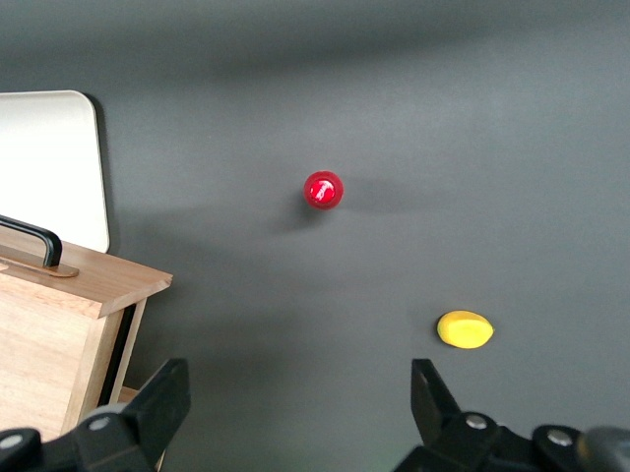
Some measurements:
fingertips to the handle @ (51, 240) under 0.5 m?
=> Yes.
